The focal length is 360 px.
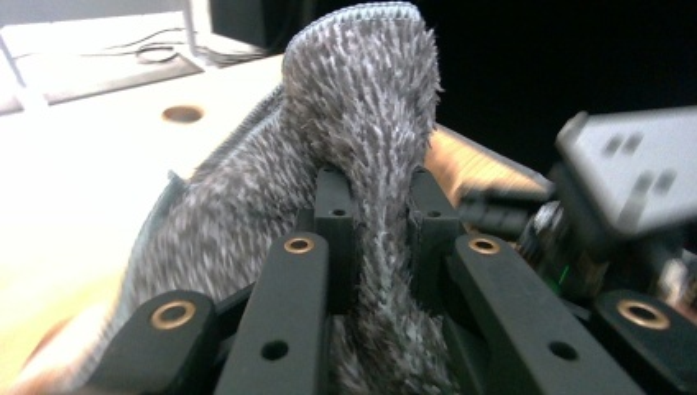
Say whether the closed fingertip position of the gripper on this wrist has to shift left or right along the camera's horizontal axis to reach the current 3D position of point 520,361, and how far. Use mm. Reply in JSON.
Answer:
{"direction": "right", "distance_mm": 19}

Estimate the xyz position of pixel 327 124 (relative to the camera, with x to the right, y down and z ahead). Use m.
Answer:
(-0.006, -0.022, 0.106)

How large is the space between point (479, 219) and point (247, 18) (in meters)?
1.871

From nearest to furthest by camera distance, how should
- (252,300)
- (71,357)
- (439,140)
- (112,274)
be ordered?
(252,300), (71,357), (112,274), (439,140)

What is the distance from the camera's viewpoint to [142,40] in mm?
1949

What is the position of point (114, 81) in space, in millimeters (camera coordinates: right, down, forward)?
(-1077, -534, 1625)

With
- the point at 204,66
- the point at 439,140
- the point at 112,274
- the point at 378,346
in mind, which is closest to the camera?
the point at 378,346

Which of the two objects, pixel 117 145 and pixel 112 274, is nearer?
pixel 112 274

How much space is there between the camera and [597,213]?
0.139 meters

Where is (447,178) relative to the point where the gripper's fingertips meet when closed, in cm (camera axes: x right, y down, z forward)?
(10.8, -1.7, 29.7)

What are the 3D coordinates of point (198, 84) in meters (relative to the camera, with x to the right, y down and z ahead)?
(-0.208, -0.156, 0.490)

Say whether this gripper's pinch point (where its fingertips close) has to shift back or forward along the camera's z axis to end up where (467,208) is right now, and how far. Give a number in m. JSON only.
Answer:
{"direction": "forward", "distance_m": 0.098}

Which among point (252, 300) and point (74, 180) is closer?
point (252, 300)

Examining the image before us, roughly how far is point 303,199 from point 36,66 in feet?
7.051

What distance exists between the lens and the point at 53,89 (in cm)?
151.4

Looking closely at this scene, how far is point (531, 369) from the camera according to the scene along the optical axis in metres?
0.047

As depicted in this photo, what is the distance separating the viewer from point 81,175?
33.3 cm

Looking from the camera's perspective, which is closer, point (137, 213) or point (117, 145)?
point (137, 213)

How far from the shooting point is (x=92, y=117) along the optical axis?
40.1 cm

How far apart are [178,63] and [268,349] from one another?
83.49 inches

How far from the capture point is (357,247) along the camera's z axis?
3.56 inches

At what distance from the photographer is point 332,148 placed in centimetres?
10.5

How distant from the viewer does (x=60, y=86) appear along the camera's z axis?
153.6 centimetres

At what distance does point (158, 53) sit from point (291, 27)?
31.55 inches

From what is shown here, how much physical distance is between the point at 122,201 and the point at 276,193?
0.853ft

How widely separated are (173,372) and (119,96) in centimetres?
49.5

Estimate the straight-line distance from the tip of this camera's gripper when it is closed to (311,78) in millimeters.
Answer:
36
